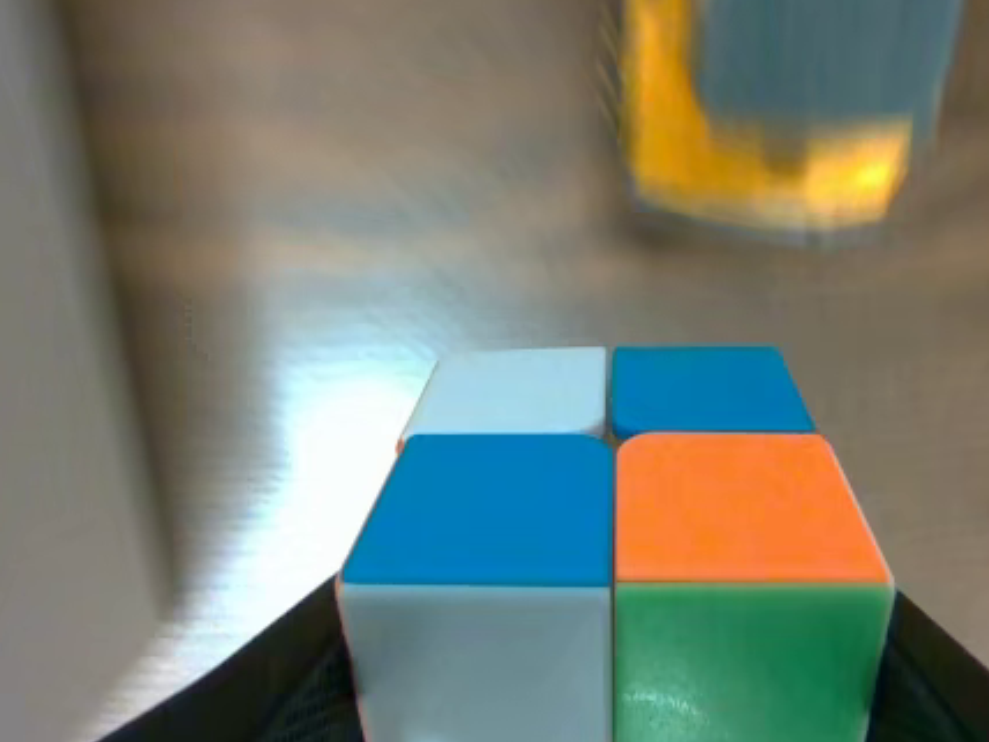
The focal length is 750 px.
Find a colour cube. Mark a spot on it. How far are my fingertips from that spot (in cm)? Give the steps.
Where the fingertips would meet: pixel (608, 605), depth ≈ 9.5 cm
Colour cube: pixel (620, 585), depth ≈ 6.7 cm
Forward = object depth − fingertip depth = 6.7 − 9.5 = -2.8 cm
Right of the fingertips ≈ 0.1 cm
Down from the fingertips ≈ -1.2 cm
Straight-line distance = √(forward² + right² + down²) = √((-2.8)² + 0.1² + (-1.2)²) = 3.0 cm
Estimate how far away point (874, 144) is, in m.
0.127
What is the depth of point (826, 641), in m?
0.068
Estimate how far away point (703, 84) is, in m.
0.119
